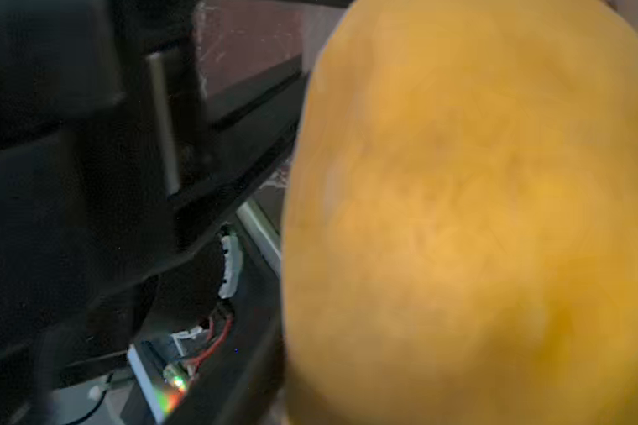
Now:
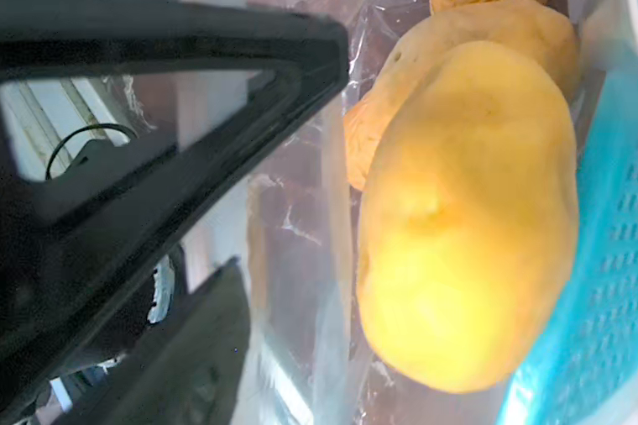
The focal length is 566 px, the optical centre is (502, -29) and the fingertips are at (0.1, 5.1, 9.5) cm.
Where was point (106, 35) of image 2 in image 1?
out of view
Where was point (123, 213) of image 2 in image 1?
[263, 118]
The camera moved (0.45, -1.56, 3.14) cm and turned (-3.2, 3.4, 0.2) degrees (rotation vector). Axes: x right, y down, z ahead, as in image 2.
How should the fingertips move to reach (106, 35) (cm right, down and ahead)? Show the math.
In image 1: out of view, so can't triangulate
Depth ≈ 8.8 cm
Right of the camera = (x - centre x) · depth / focal length = (106 - 502) · 8.8 / 566 = -6.2 cm
Down from the camera = (y - centre y) · depth / focal length = (35 - (-29)) · 8.8 / 566 = 1.0 cm
From the fingertips = (right, down, depth) - fingertips = (-6.2, 1.0, 8.8) - (0.1, 5.1, 9.5) = (-6.3, -4.1, -0.7) cm
Between the fingers? no
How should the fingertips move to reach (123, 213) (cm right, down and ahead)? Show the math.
In image 1: (263, 118)
Lens distortion: small
Without the rotation = (263, 118) rotated by (3.2, -3.4, -0.2) degrees = (226, 89)
Disparity in y = 89 - 213 = -124 px
Pixels from centre = 89 - (-29) = 118 px
Depth = (focal length · move down - pixels from centre · move ahead) / disparity = (566 · (-1.56) - 118 · 3.14) / (-124) = (-882.96 - 370.52) / (-124) = -1253.48 / (-124) = 10.1 cm
Right of the camera ≈ -6.8 cm
Down from the camera ≈ 4.0 cm
From the fingertips = (right, down, depth) - fingertips = (-6.8, 4.0, 10.1) - (0.1, 5.1, 9.5) = (-6.9, -1.1, 0.6) cm
Between the fingers? no
